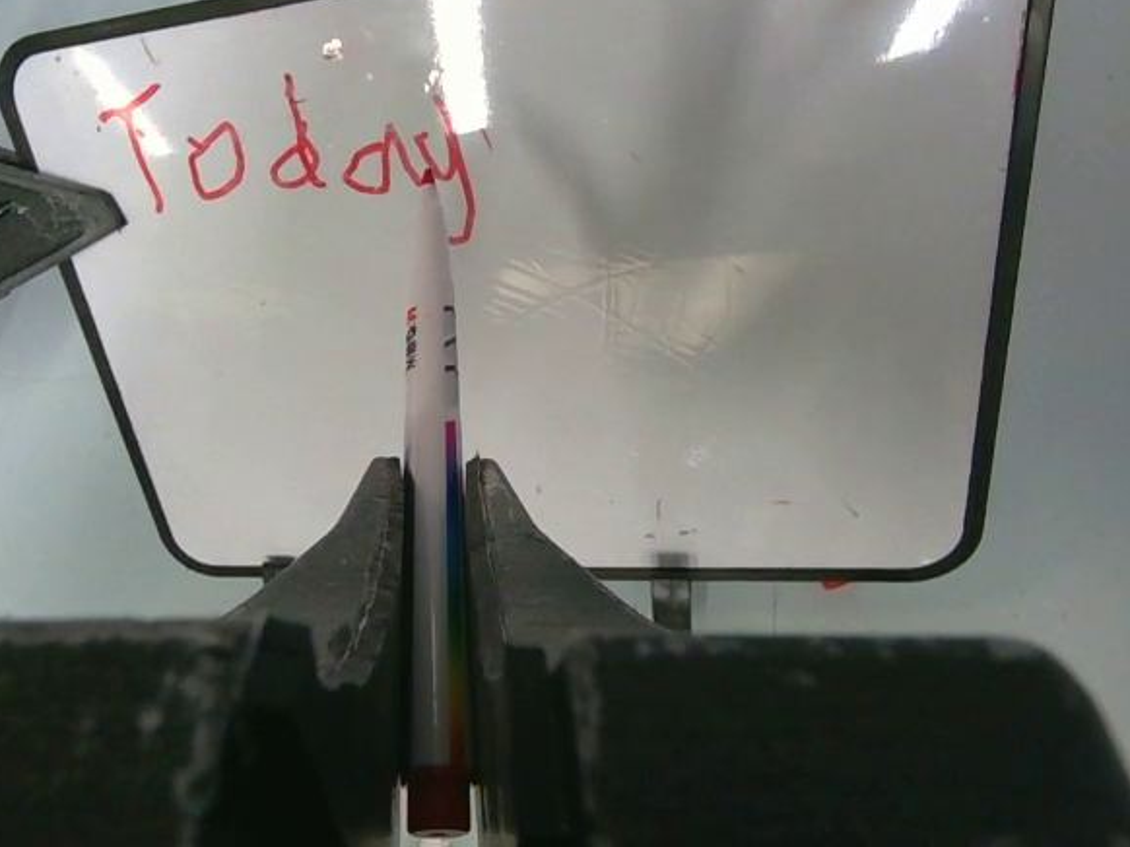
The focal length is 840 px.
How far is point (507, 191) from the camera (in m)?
0.248
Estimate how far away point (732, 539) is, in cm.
28.4
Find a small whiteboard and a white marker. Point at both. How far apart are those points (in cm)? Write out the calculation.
Small whiteboard: pixel (713, 109), depth ~ 22.3 cm
White marker: pixel (433, 476), depth ~ 12.8 cm
Difference in the image plane ~ 11.5 cm
Depth difference = 22.3 - 12.8 = 9.5 cm
Total distance = sqrt(difference in the image plane**2 + depth difference**2) = sqrt(11.5**2 + 9.5**2) = 14.9 cm
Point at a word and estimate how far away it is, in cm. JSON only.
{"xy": [296, 168], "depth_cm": 26.2}
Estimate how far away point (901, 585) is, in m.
0.292
